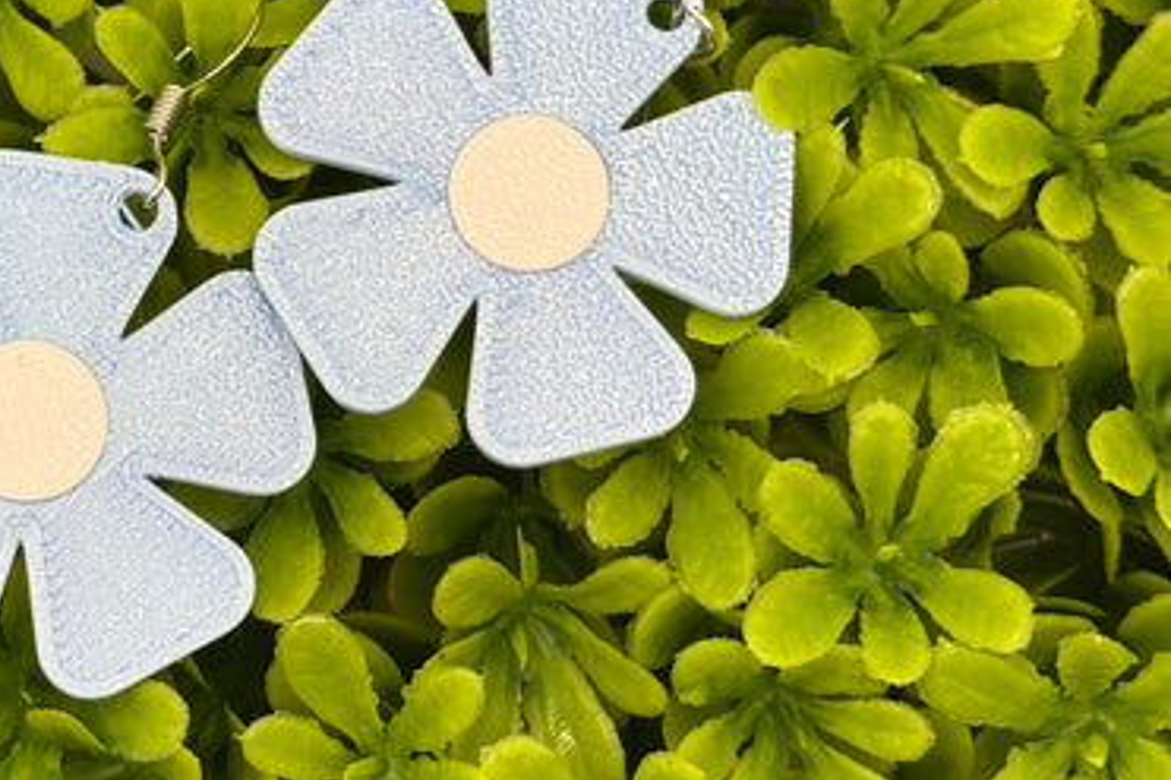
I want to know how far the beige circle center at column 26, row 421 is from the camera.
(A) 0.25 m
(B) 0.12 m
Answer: (A) 0.25 m
